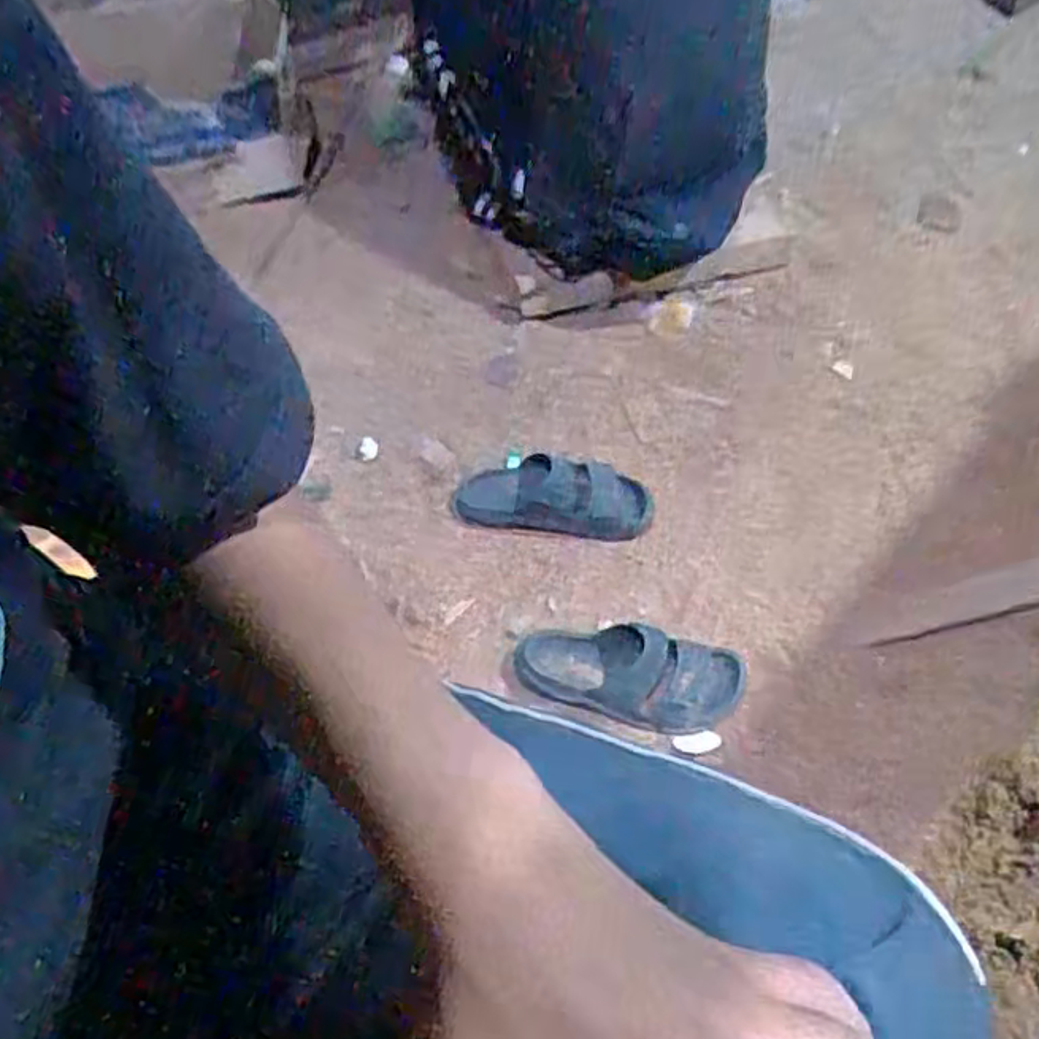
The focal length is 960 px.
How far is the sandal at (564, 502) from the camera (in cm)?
132.7
